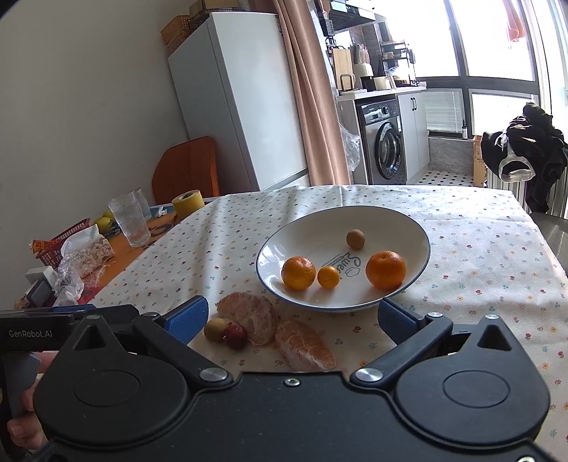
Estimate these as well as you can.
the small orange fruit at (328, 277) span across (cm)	2.5
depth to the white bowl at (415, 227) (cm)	30.6
